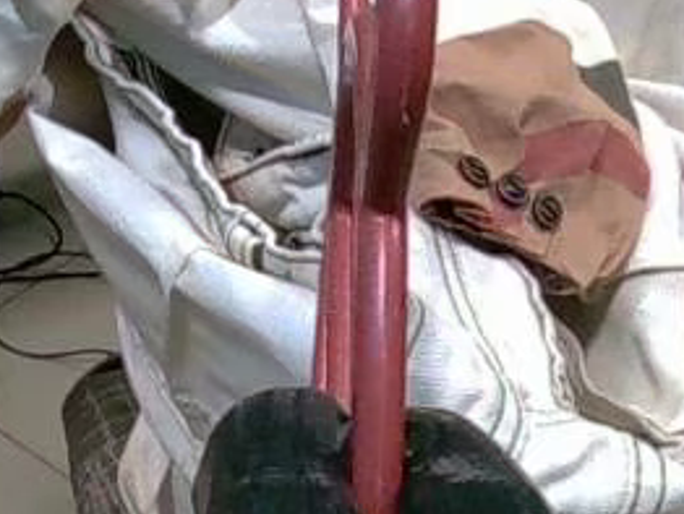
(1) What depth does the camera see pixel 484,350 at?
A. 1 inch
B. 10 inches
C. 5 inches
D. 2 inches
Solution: B
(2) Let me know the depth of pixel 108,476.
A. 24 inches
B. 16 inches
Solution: A
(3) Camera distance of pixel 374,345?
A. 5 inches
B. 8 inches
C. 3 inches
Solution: C
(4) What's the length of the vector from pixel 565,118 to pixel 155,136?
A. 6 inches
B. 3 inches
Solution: A
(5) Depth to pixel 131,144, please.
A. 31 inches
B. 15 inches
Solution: B
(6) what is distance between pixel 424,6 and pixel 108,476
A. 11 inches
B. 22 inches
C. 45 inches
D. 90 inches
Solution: B
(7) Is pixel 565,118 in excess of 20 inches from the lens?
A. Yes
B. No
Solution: B
